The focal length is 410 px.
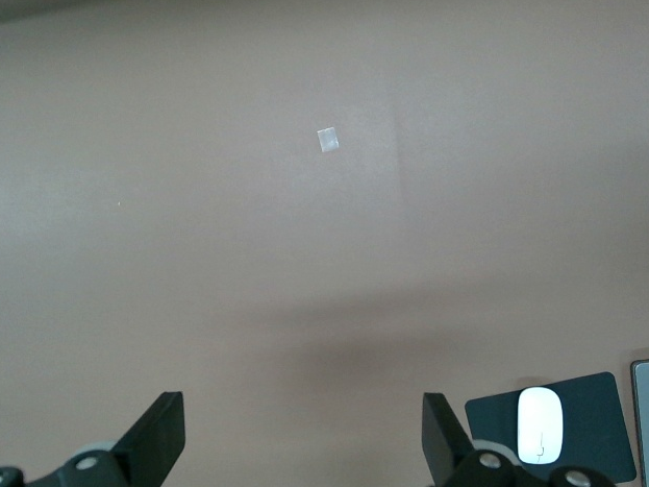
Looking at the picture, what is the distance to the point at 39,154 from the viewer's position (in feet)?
2.010

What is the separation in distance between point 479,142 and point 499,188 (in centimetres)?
6.7

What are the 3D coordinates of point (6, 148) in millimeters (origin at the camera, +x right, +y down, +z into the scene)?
(-484, -144, 618)

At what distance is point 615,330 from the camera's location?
538 millimetres

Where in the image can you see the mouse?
[542, 424]

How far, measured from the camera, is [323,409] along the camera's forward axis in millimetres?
599

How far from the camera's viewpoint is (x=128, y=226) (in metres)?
0.607

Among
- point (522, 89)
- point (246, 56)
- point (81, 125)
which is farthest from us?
point (81, 125)

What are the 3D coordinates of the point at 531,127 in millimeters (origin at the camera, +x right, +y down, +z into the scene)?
(272, -152, 526)

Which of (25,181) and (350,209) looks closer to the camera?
(350,209)

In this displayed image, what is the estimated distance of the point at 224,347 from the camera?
60.8cm

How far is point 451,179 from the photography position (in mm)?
545

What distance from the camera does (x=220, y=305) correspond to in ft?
1.975

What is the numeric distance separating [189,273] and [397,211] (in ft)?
1.046

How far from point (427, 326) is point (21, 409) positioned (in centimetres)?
67.1

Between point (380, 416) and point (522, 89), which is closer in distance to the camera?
point (522, 89)

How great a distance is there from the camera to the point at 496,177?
53.8 centimetres

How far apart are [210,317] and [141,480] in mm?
503
